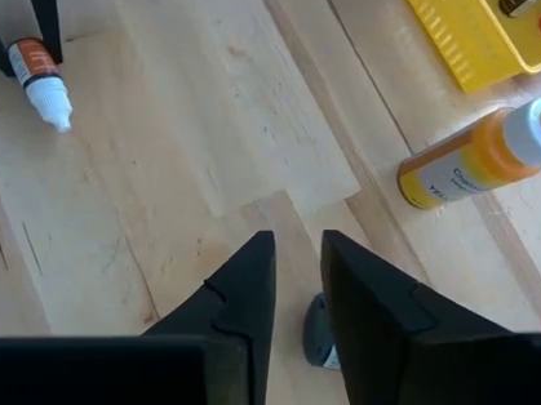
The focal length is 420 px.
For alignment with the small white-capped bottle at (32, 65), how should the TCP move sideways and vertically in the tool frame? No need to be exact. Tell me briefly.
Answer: Roughly 123 mm left and 37 mm up.
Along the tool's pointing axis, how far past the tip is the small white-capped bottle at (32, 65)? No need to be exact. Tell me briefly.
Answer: 110 mm from the fingertips.
